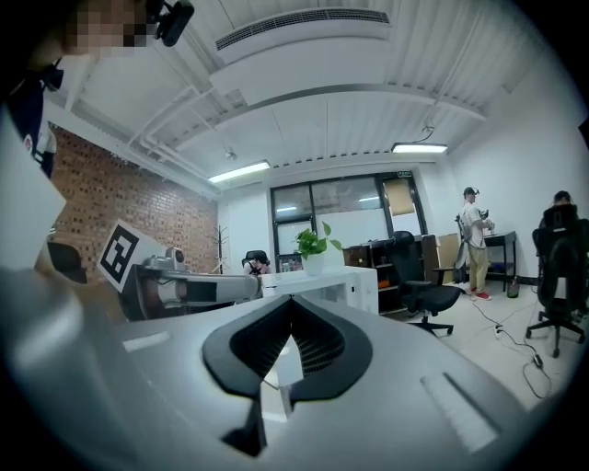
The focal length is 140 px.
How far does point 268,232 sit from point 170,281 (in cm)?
286.0

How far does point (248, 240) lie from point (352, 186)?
269.5cm

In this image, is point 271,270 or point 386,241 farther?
point 271,270

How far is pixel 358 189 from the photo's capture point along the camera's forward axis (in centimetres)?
295.8

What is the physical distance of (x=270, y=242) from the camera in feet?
9.659

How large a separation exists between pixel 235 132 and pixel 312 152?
4.797 ft

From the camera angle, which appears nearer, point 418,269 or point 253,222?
point 418,269

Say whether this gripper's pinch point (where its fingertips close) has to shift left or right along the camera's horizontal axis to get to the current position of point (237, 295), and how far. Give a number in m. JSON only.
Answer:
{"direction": "left", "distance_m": 0.055}

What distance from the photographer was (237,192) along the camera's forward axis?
321.6cm

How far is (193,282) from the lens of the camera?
0.119 meters

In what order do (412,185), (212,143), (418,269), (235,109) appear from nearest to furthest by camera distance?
(418,269)
(235,109)
(212,143)
(412,185)

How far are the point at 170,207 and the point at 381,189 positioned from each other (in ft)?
14.157

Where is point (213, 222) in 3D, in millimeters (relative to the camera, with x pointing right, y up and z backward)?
(-1960, 226, -3110)

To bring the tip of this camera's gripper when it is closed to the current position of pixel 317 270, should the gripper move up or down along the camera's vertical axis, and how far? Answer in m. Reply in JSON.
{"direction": "down", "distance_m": 0.105}

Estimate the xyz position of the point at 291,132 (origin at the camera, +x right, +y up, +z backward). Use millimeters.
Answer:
(-49, 1590, -1966)

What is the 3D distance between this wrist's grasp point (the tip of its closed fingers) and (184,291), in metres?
0.105

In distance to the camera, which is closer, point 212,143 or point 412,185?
point 212,143

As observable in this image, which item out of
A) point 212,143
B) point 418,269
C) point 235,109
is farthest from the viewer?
point 212,143

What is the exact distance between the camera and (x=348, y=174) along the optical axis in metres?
2.932

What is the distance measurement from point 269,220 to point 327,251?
144.2cm

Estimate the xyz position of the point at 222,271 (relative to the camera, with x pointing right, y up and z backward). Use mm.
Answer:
(-1537, -865, -2709)

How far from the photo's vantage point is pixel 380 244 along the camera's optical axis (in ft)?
5.018

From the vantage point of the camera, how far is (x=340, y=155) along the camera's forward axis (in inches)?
103.17

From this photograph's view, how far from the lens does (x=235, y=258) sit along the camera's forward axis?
9.798 feet

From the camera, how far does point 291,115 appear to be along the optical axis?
5.334ft

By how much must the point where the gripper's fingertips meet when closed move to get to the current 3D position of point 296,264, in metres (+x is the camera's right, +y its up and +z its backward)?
(0.061, -0.672, -2.877)

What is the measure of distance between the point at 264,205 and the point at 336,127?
2.079 metres
